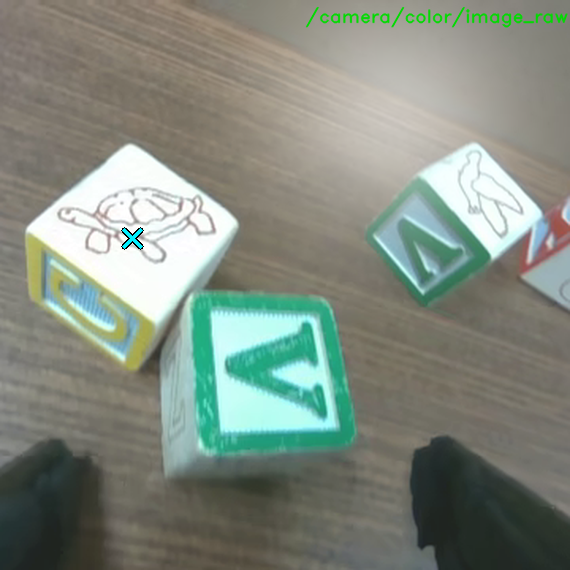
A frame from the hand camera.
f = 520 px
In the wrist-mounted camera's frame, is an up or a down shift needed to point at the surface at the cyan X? up
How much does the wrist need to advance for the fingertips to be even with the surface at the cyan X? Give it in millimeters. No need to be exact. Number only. 24
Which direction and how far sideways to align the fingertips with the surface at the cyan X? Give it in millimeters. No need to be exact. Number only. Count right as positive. -22
